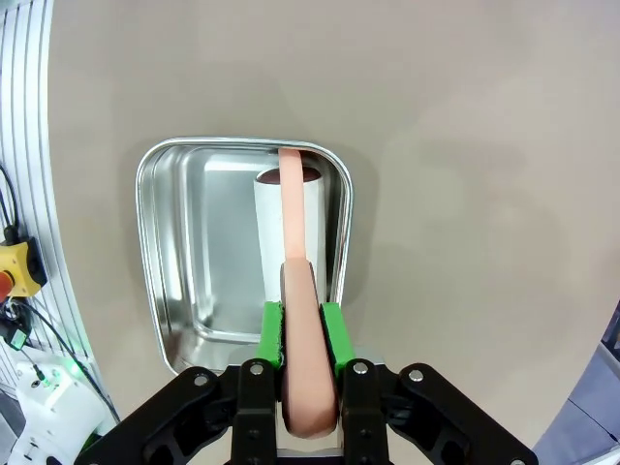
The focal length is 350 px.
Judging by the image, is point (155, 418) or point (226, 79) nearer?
point (155, 418)

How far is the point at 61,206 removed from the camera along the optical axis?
252 millimetres

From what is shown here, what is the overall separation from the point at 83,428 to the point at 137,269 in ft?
1.541

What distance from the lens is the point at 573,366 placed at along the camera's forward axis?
0.331 m

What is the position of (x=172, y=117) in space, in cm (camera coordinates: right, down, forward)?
(-10.0, -8.6, 22.9)

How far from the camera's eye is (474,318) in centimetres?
29.5

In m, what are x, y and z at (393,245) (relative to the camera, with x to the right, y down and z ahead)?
(0.064, 0.006, 0.267)

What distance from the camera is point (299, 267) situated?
0.168 m

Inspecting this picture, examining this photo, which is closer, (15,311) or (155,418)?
(155,418)

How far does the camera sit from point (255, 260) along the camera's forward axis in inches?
10.65

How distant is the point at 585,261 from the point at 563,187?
9.1cm

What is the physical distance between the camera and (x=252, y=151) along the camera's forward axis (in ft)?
0.775

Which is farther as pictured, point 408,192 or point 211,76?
point 408,192

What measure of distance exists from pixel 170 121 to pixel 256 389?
206 millimetres

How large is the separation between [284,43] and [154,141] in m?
0.117

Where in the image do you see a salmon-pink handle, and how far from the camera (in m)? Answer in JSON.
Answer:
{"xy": [297, 291], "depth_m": 0.153}

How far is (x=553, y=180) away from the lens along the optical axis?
0.245 meters

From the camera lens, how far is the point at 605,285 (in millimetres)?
286
